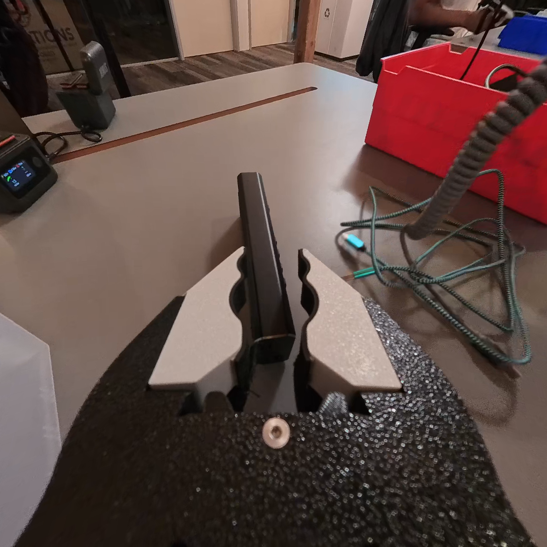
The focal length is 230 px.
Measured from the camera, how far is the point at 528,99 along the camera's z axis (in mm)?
112

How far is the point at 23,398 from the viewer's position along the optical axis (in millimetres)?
120

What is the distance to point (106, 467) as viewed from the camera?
47 millimetres

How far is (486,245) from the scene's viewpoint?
24.9 cm

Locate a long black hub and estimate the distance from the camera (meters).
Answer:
(262, 266), 0.154 meters

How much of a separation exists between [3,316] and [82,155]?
28.6cm

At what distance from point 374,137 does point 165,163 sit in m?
0.315

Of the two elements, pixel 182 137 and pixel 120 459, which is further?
pixel 182 137

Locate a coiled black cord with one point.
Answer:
[473,148]

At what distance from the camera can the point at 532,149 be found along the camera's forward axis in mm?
244

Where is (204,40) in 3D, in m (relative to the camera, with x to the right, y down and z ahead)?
(-0.969, -3.286, 3.234)

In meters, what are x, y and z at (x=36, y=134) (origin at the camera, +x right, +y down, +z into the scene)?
(-0.346, -0.203, 0.336)

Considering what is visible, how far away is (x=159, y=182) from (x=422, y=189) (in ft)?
1.127

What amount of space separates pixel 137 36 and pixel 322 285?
4270 millimetres

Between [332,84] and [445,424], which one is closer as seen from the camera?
[445,424]

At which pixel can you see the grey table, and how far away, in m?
(148, 236), 0.233 m

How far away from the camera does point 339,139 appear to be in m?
0.385

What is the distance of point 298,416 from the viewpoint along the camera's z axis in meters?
0.053

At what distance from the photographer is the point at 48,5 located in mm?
2280

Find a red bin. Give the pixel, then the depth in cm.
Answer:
[429, 118], 29.3 cm

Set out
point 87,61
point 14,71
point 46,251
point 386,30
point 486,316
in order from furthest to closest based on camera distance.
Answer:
point 386,30 > point 14,71 > point 87,61 > point 46,251 > point 486,316

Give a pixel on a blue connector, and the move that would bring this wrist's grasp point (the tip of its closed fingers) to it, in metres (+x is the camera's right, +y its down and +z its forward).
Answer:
(353, 240), offset (0.084, -0.019, 0.087)
